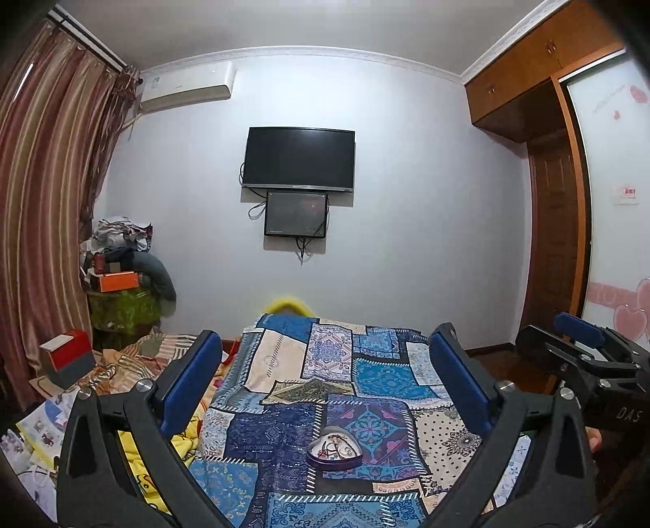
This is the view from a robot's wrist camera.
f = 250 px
<question>In this picture, how far from the camera is the purple heart-shaped box, in cm?</question>
<answer>I'd say 36 centimetres.</answer>
<question>How far away from the viewer does point <264, 241> sit, in cm?</question>
<answer>162 centimetres, roughly.</answer>
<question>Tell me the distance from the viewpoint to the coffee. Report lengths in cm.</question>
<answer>I can't tell, because I don't see any coffee.</answer>
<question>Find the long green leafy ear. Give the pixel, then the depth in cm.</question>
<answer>I don't see the long green leafy ear anywhere in the frame.</answer>
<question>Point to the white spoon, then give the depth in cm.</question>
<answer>I don't see a white spoon.</answer>
